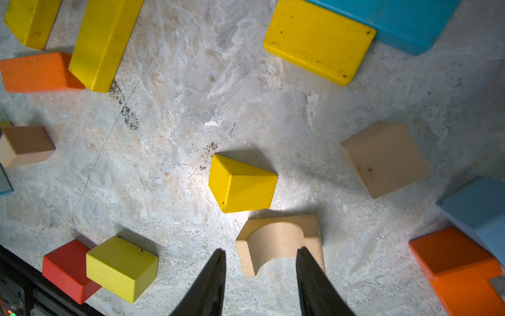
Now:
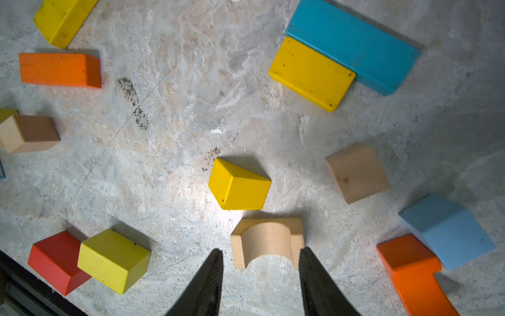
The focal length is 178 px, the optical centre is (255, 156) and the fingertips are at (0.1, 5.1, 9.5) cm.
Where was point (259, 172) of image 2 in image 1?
[263, 166]
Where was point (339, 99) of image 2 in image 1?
[355, 67]
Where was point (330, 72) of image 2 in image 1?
[342, 32]
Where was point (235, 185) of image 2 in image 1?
[235, 185]
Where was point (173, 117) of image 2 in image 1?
[162, 113]
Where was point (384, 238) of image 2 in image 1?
[418, 232]
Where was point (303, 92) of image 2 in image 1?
[309, 64]
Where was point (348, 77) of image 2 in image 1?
[365, 36]
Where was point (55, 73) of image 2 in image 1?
[35, 78]
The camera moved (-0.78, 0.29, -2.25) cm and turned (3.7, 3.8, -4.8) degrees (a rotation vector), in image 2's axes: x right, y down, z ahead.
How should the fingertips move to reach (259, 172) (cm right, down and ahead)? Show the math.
In image 1: (263, 166)
Lens distortion: small
Without the rotation = (263, 166) rotated by (-3.7, -3.8, 4.8) degrees = (250, 178)
Shift in x = 250 - 259 = -9 px, too small to triangulate
Depth ≈ 16.5 cm
Right of the camera = (x - centre x) · depth / focal length = (259 - 255) · 16.5 / 178 = 0.4 cm
Down from the camera = (y - centre y) · depth / focal length = (172 - 156) · 16.5 / 178 = 1.5 cm
Offset = (right, down, depth) - fingertips = (0.4, 1.5, 16.5) - (0.1, 5.1, 9.5) = (0.3, -3.6, 7.0) cm
Between the fingers? no
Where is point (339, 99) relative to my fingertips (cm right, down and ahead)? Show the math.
In image 1: (355, 67)
Lens distortion: small
Without the rotation = (355, 67) rotated by (-3.7, -3.8, 4.8) degrees = (344, 91)
Shift in y = 91 - 99 = -8 px, too small to triangulate
Depth ≈ 13.4 cm
Right of the camera ≈ 6.4 cm
Down from the camera ≈ -4.0 cm
Offset = (right, down, depth) - fingertips = (6.4, -4.0, 13.4) - (0.1, 5.1, 9.5) = (6.3, -9.1, 3.9) cm
Between the fingers? no
